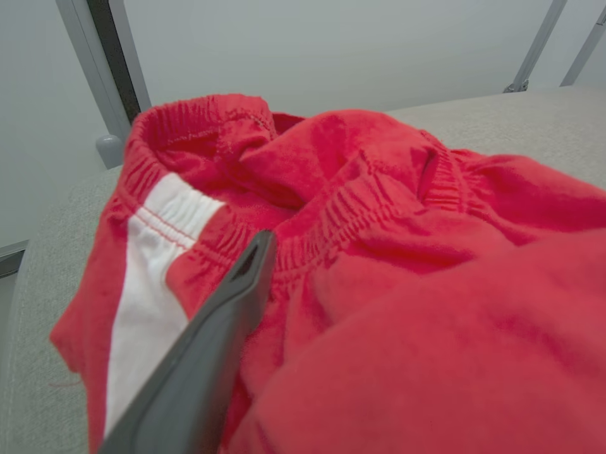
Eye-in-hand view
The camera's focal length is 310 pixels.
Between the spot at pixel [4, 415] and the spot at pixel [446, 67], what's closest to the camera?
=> In the depth comparison of the spot at pixel [4, 415] and the spot at pixel [446, 67], the closer one is the spot at pixel [4, 415].
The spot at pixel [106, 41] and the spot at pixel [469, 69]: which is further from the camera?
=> Between the spot at pixel [469, 69] and the spot at pixel [106, 41], the one that lies farther from the camera is the spot at pixel [469, 69].
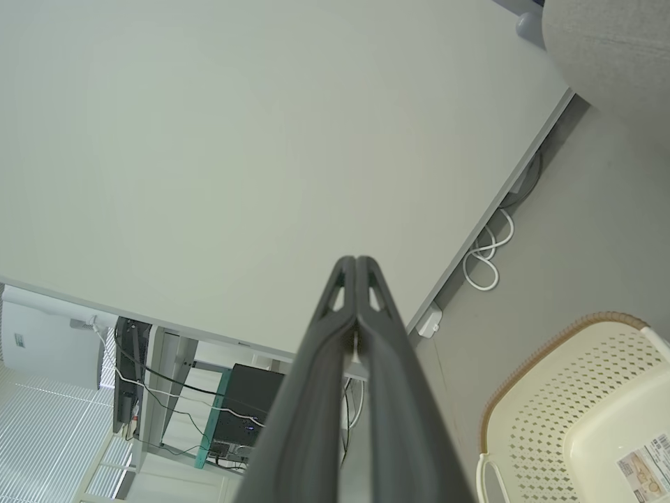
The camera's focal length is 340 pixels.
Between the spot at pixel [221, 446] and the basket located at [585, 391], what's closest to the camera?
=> In the depth comparison of the spot at pixel [221, 446] and the basket located at [585, 391], the closer one is the basket located at [585, 391].
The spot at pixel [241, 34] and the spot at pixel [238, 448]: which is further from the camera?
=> Between the spot at pixel [238, 448] and the spot at pixel [241, 34], the one that lies farther from the camera is the spot at pixel [238, 448].
